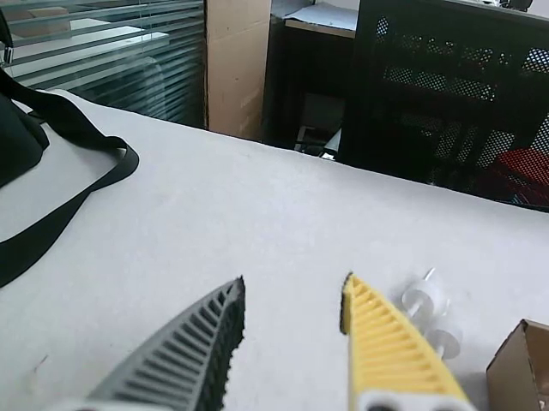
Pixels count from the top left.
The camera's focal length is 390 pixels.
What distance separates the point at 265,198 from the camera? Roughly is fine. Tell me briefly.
39 cm.
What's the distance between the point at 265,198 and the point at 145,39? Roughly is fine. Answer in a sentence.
I'd say 66 cm.
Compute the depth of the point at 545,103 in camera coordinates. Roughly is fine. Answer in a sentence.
The camera is 47 cm from the point at 545,103.
